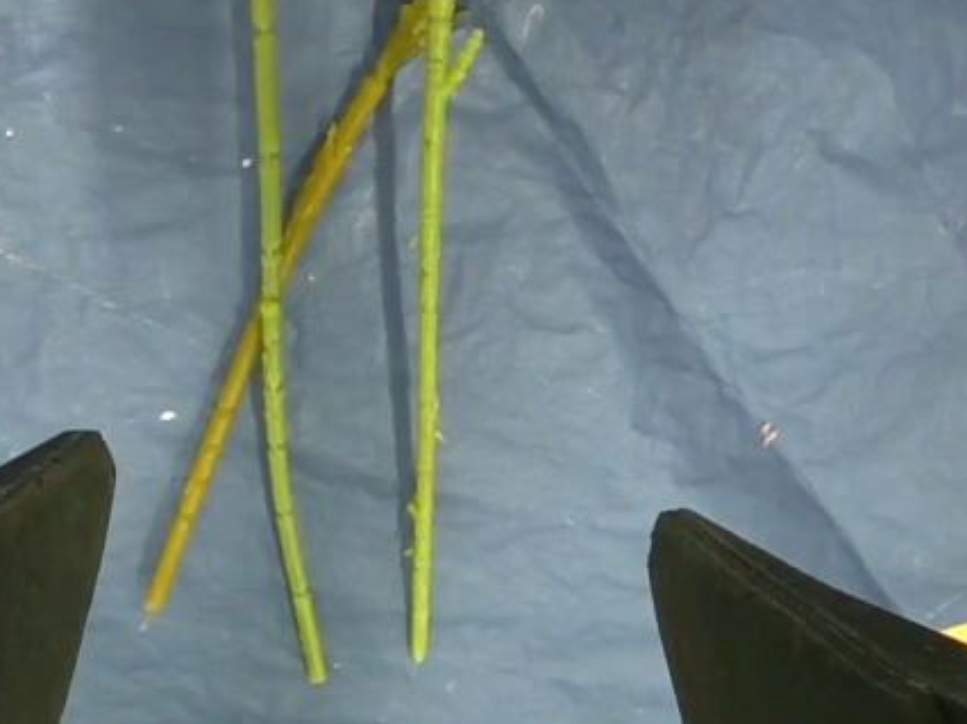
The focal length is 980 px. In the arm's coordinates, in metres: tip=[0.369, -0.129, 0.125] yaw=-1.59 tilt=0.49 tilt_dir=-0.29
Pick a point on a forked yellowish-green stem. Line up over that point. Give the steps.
Forked yellowish-green stem: at (275, 237)
Spot straight below the gripper: (309, 298)
Offset right in the picture ≈ -0.008 m
Offset up in the picture ≈ 0.018 m
Picture right, in the arm's axes = (cos(yaw), sin(yaw)) = (cos(-1.59), sin(-1.59)) = (-0.019, -1.000)
Picture up, in the arm's axes = (-sin(yaw), cos(yaw)) = (1.000, -0.019)
Move = offset right × picture right + offset up × picture up = -0.008 × (-0.019, -1.000) + 0.018 × (1.000, -0.019) = (0.018, 0.008) m
Goal = tip + move = (0.369, -0.129) + (0.018, 0.008) = (0.387, -0.121) m
Length of the move = √(0.018² + 0.008²) = 0.01970 m
Lined up to begin with (within 0.02 m)? 0.01970 < 0.02, so yes
